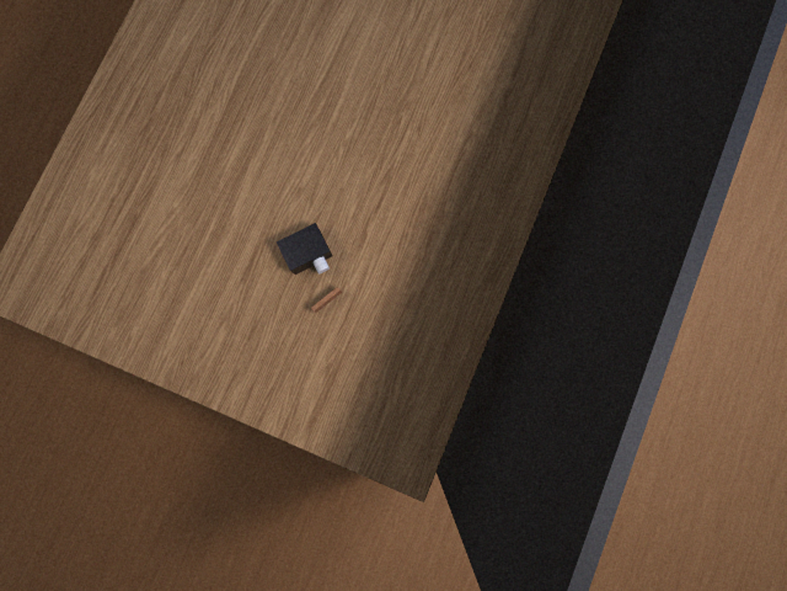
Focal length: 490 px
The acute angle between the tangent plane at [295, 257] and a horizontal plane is 1°.
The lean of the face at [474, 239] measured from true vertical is 90°.
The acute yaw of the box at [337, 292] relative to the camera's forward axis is 50°.
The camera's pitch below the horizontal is 83°.
